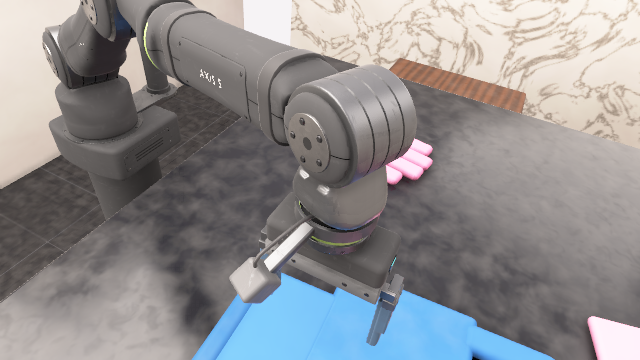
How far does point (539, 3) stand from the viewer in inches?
82.47

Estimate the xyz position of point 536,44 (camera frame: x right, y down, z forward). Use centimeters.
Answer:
(117.7, -73.7, 220.6)

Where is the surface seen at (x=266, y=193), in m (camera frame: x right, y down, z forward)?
(-0.109, 0.027, 0.823)

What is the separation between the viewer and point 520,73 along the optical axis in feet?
7.625

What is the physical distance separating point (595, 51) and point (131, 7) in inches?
93.64

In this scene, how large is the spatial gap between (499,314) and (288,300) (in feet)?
1.123

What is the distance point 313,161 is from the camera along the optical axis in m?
0.265

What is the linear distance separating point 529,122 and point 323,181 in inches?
41.30

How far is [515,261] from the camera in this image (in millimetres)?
744

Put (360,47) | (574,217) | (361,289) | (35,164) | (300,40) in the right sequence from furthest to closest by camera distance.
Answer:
(300,40), (360,47), (35,164), (574,217), (361,289)

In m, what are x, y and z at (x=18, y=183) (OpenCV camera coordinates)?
(-1.456, 0.017, 1.958)

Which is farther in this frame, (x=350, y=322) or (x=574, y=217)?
(x=574, y=217)

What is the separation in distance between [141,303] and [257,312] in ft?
0.592

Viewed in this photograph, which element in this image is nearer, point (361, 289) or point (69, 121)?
point (361, 289)

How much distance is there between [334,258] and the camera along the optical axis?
334 mm

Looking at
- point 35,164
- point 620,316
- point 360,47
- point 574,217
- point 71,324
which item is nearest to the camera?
point 71,324

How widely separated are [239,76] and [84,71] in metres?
0.561

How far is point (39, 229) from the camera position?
1761mm

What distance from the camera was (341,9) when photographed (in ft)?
8.508

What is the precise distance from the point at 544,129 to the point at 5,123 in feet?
7.094

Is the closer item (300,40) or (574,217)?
(574,217)

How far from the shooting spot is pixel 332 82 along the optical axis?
25.2 centimetres

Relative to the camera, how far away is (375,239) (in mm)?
341
